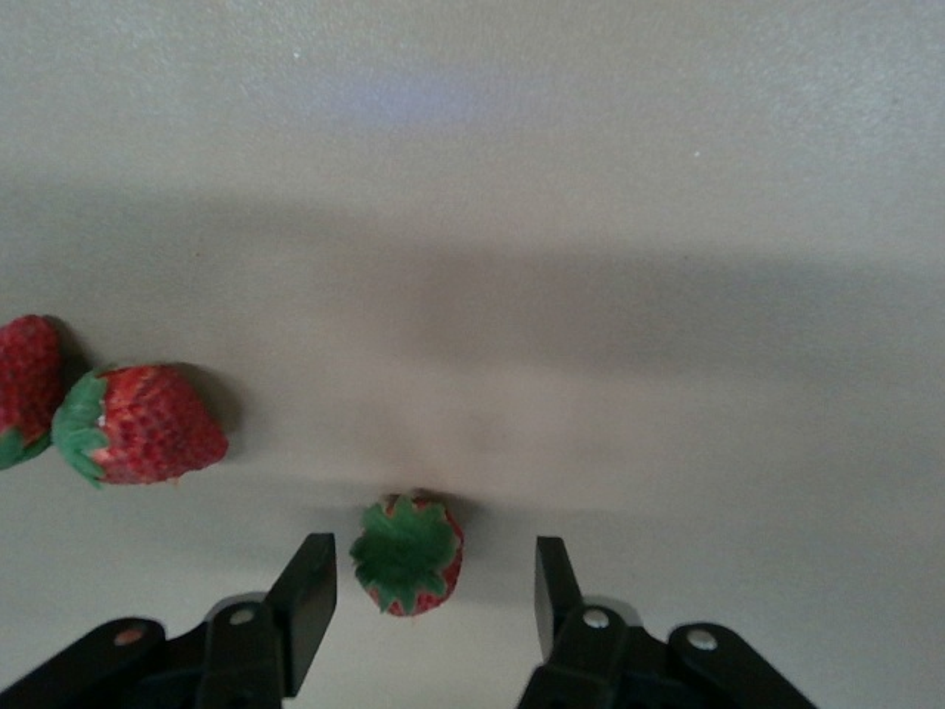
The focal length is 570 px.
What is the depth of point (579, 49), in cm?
13.0
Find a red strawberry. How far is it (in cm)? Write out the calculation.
Location: (133, 424)
Endpoints: (130, 368), (145, 483)
Size in the image = √((145 - 130)² + (483 - 368)²) = 116 px
Physical size ≈ 2.8 cm
Depth = focal length · physical size / size in the image = 570 · 2.8 / 116 = 13.8 cm
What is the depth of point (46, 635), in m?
0.187
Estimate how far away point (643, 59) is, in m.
0.130
